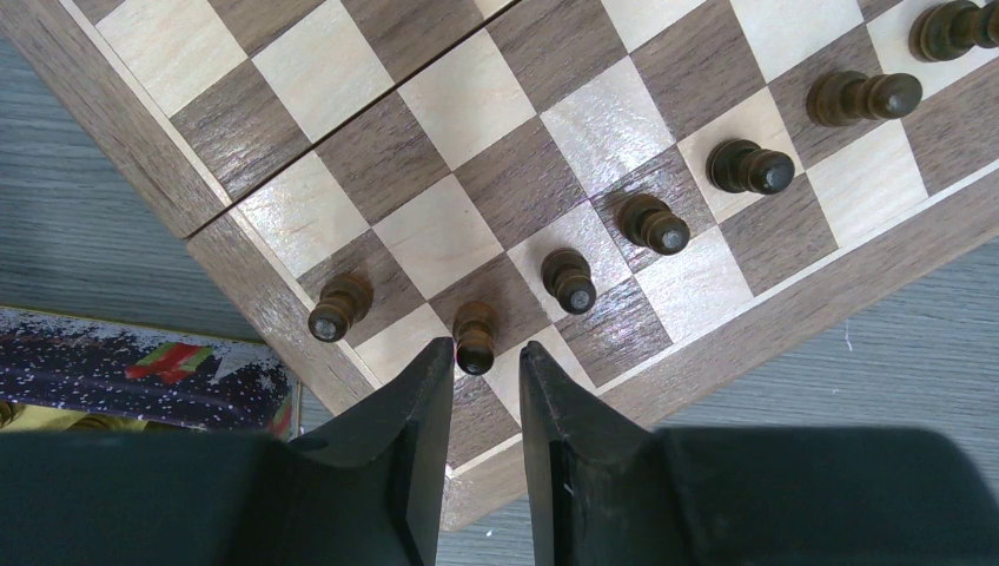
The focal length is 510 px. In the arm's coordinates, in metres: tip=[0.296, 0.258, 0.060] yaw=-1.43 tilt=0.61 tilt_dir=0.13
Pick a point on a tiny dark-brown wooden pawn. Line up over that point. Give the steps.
Tiny dark-brown wooden pawn: pixel (472, 329)
Going straight down, the gripper lands at: (482, 351)
Offset right in the picture ≈ -0.004 m
Offset up in the picture ≈ 0.004 m
Picture right, in the arm's axes = (cos(yaw), sin(yaw)) = (cos(-1.43), sin(-1.43)) = (0.140, -0.990)
Picture up, in the arm's axes = (-sin(yaw), cos(yaw)) = (0.990, 0.140)
Move = offset right × picture right + offset up × picture up = -0.004 × (0.140, -0.990) + 0.004 × (0.990, 0.140) = (0.003, 0.005) m
New position = tip + move = (0.296, 0.258) + (0.003, 0.005) = (0.299, 0.263) m
Distance to move = √(0.003² + 0.005²) = 0.006 m
Lined up to begin with (within 0.02 m)? 0.006 < 0.02, so yes
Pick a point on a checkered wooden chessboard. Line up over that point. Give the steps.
Checkered wooden chessboard: pixel (570, 112)
Going straight down, the gripper lands at: (482, 351)
Offset right in the picture ≈ 0.026 m
Offset up in the picture ≈ 0.067 m
Picture right, in the arm's axes = (cos(yaw), sin(yaw)) = (cos(-1.43), sin(-1.43)) = (0.140, -0.990)
Picture up, in the arm's axes = (-sin(yaw), cos(yaw)) = (0.990, 0.140)
Move = offset right × picture right + offset up × picture up = 0.026 × (0.140, -0.990) + 0.067 × (0.990, 0.140) = (0.070, -0.016) m
New position = tip + move = (0.296, 0.258) + (0.070, -0.016) = (0.366, 0.242) m
Distance to move = √(0.070² + (-0.016)²) = 0.072 m
Lined up to begin with (within 0.02 m)? 0.072 ≥ 0.02, so no
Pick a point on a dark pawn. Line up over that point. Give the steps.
Dark pawn: pixel (851, 99)
Going straight down, the gripper lands at: (482, 351)
Offset right in the picture ≈ 0.100 m
Offset up in the picture ≈ 0.071 m
Picture right, in the arm's axes = (cos(yaw), sin(yaw)) = (cos(-1.43), sin(-1.43)) = (0.140, -0.990)
Picture up, in the arm's axes = (-sin(yaw), cos(yaw)) = (0.990, 0.140)
Move = offset right × picture right + offset up × picture up = 0.100 × (0.140, -0.990) + 0.071 × (0.990, 0.140) = (0.084, -0.089) m
New position = tip + move = (0.296, 0.258) + (0.084, -0.089) = (0.380, 0.169) m
Distance to move = √(0.084² + (-0.089)²) = 0.122 m
Lined up to begin with (within 0.02 m)? 0.122 ≥ 0.02, so no
